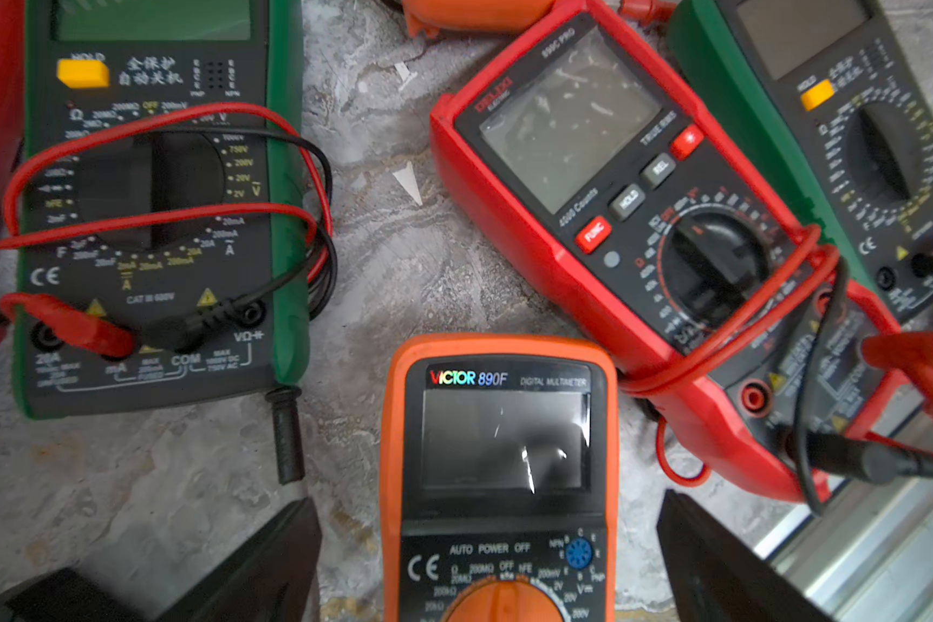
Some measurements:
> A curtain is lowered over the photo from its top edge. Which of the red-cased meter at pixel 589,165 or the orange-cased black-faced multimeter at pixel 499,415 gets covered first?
the red-cased meter
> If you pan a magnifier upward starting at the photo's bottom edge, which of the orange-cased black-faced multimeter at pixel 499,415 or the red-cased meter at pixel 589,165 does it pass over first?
the orange-cased black-faced multimeter
